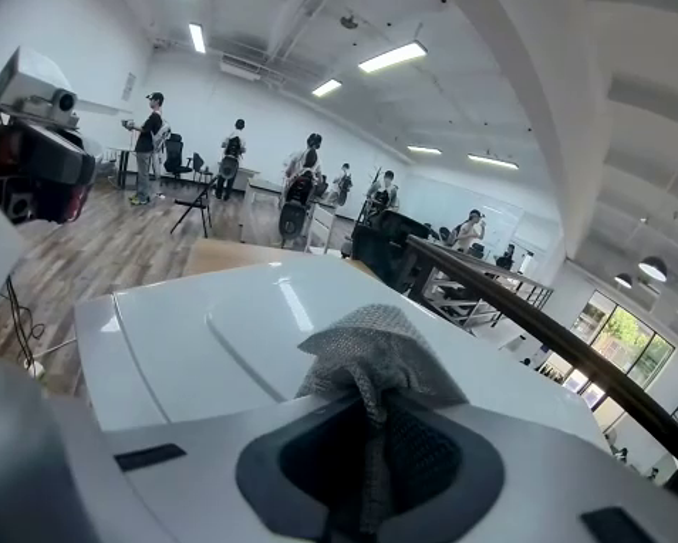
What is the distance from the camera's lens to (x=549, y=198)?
332.5 cm

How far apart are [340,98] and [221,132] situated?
2.991 meters

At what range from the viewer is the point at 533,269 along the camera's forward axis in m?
3.695

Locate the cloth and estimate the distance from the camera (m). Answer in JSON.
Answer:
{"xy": [366, 343], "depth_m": 0.099}

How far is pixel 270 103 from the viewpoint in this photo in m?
4.531

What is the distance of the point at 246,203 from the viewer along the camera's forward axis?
296.4cm

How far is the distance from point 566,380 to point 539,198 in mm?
5950

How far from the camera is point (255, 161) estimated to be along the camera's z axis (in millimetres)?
5036

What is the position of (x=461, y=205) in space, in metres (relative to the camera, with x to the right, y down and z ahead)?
(3.182, -1.818, 5.012)

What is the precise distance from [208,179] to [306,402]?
20.183ft

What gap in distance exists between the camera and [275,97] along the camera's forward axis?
4.486m

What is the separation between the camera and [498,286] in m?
0.694

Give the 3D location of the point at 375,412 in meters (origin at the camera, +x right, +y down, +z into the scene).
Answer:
(0.016, 0.068, 0.090)

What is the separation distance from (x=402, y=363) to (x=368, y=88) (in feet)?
20.229

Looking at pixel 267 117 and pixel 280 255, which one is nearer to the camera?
pixel 280 255

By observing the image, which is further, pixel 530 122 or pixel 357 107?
pixel 357 107

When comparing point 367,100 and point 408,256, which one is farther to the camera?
point 367,100

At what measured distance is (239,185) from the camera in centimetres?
501.2
